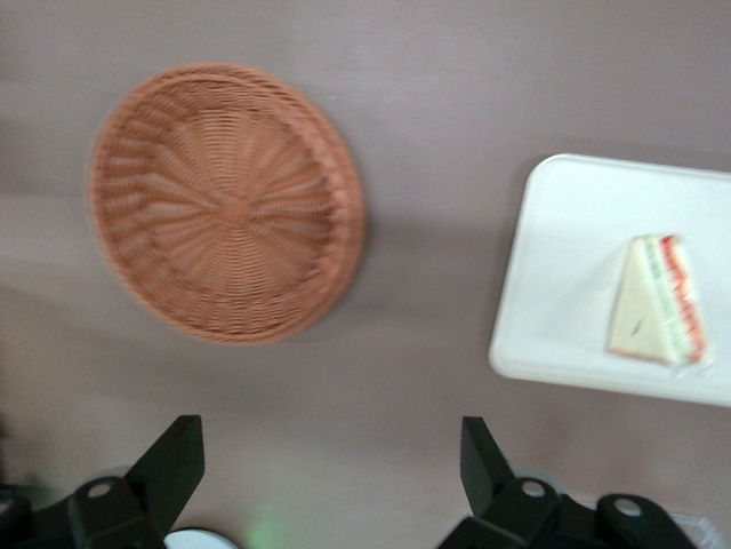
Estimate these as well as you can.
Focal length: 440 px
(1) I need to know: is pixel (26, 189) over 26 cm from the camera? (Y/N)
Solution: Y
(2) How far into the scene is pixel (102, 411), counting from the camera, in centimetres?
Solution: Roughly 61.7 cm
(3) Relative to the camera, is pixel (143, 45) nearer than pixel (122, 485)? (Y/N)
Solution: N
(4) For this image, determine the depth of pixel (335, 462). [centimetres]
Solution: Roughly 61.7 cm
